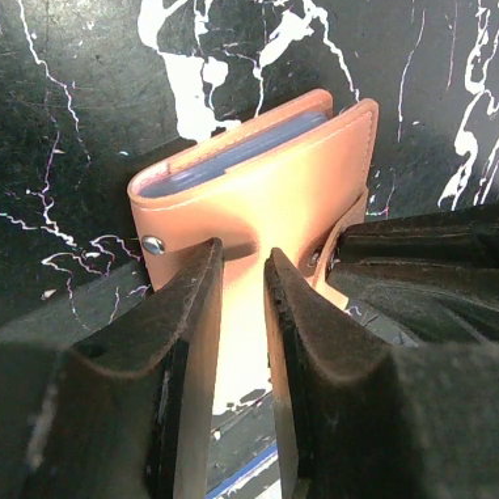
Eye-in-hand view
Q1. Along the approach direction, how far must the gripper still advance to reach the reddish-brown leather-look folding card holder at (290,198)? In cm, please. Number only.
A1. 1.2

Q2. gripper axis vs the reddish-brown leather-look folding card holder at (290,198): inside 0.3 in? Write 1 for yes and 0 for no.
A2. 0

